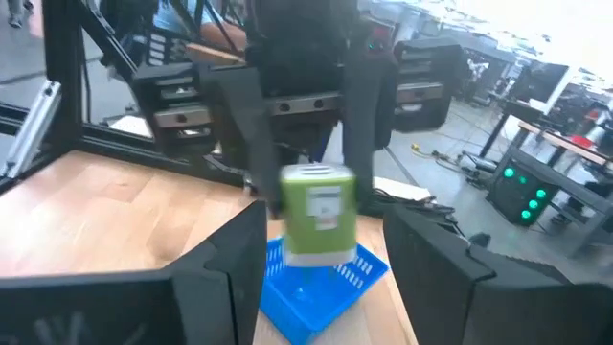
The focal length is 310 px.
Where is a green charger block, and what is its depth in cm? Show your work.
Position in the image: (318, 185)
Edges: (317, 164), (321, 266)
Size in the image = sqrt((321 - 317)^2 + (266 - 164)^2) = 102 px
Real size: about 4.3 cm
Depth = focal length * real size / size in the image = 310 * 4.3 / 102 = 13.1 cm
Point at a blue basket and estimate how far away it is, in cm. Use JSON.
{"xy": [309, 295], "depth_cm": 38.9}
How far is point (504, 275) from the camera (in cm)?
6.2
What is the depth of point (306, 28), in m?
0.176
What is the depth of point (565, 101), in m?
3.525
